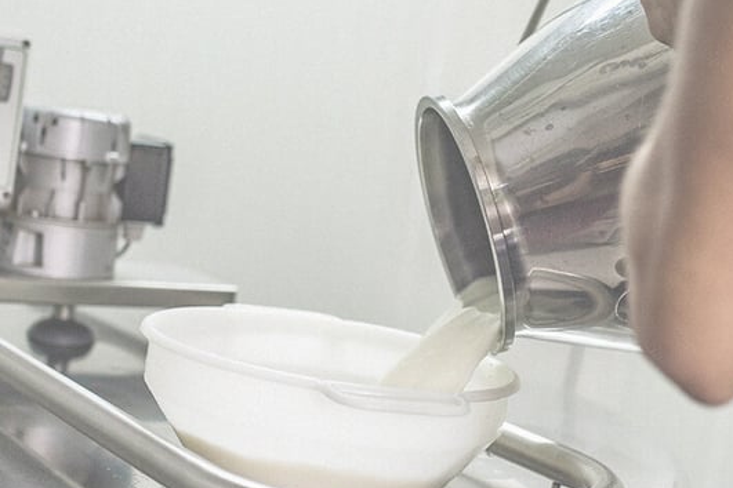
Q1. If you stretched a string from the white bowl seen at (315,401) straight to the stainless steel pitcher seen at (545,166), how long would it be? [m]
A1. 0.25

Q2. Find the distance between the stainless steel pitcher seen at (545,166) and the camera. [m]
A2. 1.46

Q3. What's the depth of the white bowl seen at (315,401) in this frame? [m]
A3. 1.38

